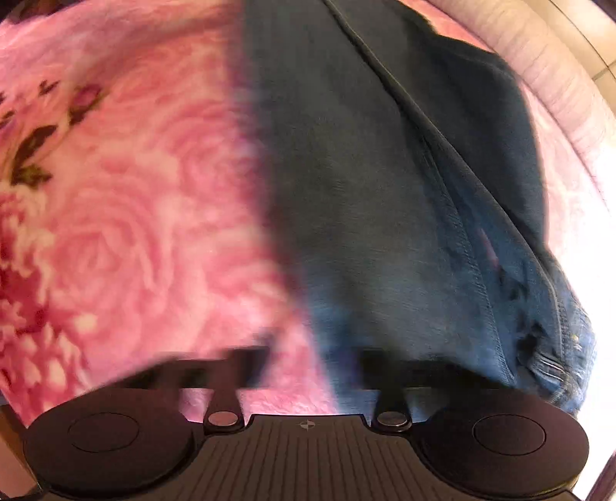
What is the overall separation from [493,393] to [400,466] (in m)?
0.04

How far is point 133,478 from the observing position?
1.29 inches

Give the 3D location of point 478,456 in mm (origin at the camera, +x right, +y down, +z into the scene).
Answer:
(33, 38, 40)

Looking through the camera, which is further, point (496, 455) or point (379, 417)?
point (379, 417)

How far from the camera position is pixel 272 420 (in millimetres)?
58

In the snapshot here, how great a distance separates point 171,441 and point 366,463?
0.04 m

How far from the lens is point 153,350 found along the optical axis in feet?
0.51

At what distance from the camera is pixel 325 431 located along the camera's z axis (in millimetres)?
54

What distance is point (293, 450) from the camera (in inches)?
1.90

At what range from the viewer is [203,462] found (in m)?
0.04

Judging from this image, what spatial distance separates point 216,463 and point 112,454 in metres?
0.02

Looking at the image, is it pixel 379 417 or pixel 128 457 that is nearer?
pixel 128 457

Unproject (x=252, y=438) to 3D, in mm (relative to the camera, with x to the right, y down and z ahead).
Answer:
(-12, 36, 51)

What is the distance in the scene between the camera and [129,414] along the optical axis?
0.166 ft

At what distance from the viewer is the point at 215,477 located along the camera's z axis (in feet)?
0.13
